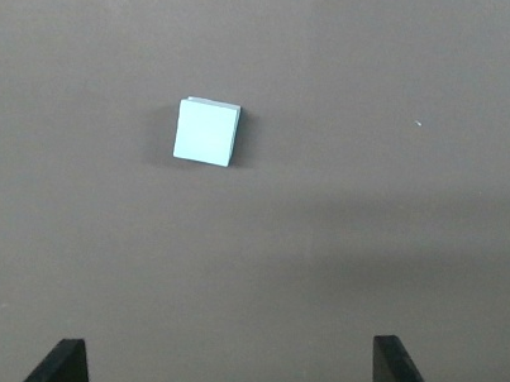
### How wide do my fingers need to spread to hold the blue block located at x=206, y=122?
0.059 meters

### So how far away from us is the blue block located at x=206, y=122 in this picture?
0.498 meters

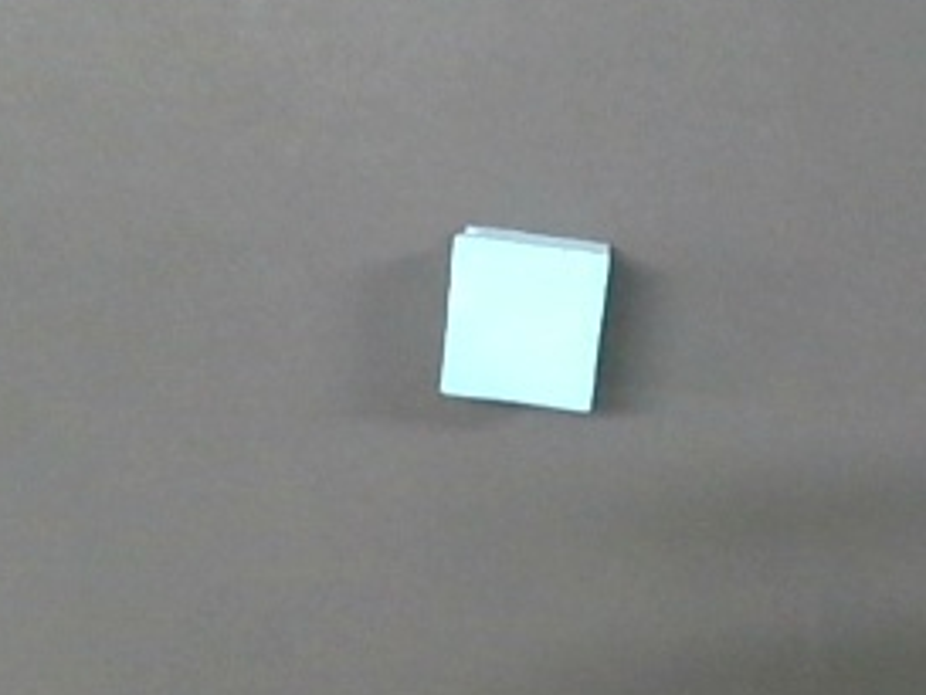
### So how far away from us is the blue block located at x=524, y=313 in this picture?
0.485 meters

